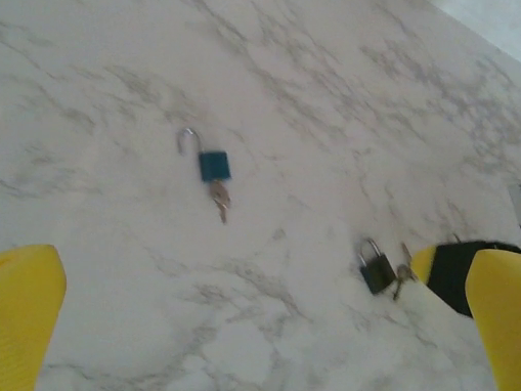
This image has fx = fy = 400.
Q1. to reach the black padlock do the jaws go right?
A1. yes

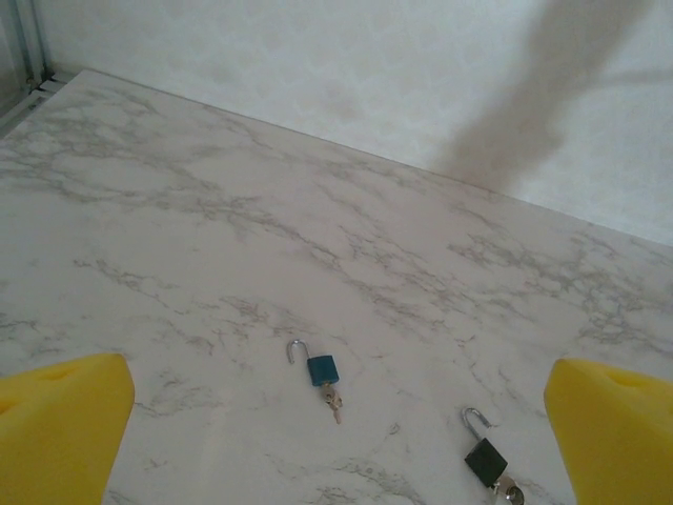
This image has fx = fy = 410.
Q2. to reach the blue mini padlock do the jaws go right?
A2. no

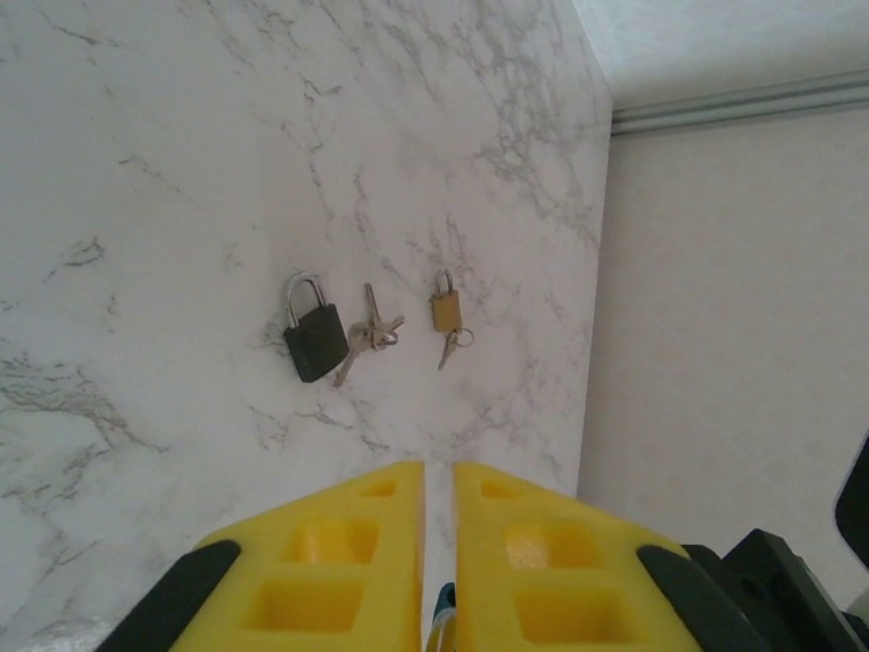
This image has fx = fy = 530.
Q3. to reach the small black padlock @ (315, 338) do the jaws go right?
A3. no

